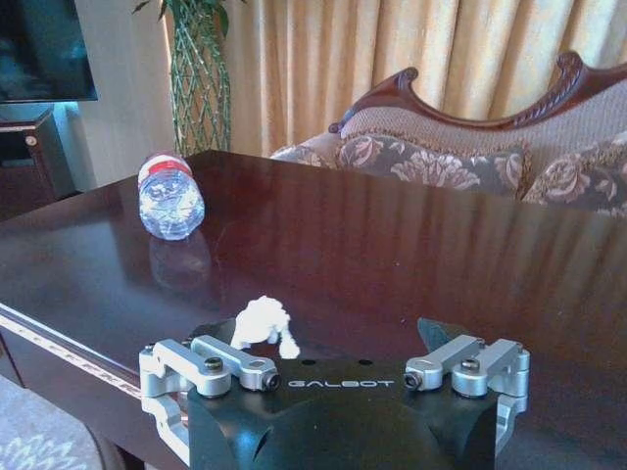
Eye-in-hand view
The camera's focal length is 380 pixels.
true width of the bottle at [171, 199]:
64 mm.
dist the scrap at [263, 321] to the bottle at [171, 199]:
203 mm.
farther from camera (the bottle at [171, 199] vs the scrap at [263, 321]):
The bottle.
